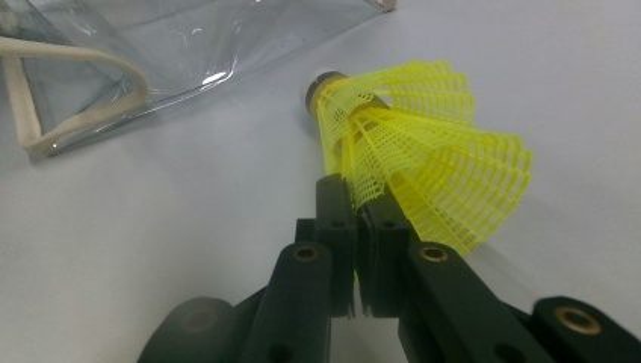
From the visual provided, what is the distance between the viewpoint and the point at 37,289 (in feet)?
0.43

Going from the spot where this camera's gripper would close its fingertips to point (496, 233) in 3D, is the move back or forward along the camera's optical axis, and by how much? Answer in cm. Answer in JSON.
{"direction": "forward", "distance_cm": 2.0}

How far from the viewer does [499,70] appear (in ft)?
0.62

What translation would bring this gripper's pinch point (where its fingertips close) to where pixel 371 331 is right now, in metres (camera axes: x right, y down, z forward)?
(0.009, 0.046, 0.003)

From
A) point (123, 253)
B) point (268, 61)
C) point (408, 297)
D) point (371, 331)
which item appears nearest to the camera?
point (408, 297)

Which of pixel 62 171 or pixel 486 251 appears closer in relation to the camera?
pixel 486 251

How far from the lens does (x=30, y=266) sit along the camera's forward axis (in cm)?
13.9

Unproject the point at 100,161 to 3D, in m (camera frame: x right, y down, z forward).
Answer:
(-0.116, -0.010, 0.172)

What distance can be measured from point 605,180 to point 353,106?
11.7 cm

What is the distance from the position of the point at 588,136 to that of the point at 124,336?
219 millimetres

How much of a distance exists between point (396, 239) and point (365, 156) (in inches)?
1.42

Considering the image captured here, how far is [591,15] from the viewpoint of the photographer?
21.3 centimetres

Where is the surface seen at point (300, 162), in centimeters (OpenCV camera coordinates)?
(-1.0, -0.9, 16.2)

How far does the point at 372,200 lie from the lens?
8.9 centimetres

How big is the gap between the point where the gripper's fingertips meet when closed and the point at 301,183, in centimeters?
4.6

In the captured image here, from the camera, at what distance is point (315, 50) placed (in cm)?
21.7

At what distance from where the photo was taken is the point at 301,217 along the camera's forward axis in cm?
14.4

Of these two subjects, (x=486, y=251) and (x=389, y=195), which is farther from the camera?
(x=486, y=251)

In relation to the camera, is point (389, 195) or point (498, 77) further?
point (498, 77)

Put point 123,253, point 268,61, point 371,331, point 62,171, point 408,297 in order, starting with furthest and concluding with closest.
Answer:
point 268,61, point 62,171, point 123,253, point 371,331, point 408,297

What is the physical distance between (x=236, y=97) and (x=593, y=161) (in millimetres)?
185

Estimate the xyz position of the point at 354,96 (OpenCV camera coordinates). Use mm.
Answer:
(13, -33, 128)

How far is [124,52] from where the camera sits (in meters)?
0.23

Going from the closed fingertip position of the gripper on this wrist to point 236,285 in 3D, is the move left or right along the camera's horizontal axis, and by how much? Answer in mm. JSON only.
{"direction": "left", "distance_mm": 42}

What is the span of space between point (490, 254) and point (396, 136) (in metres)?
0.07

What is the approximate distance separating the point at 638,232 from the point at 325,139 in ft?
0.42

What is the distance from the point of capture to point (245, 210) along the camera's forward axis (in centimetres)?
14.8
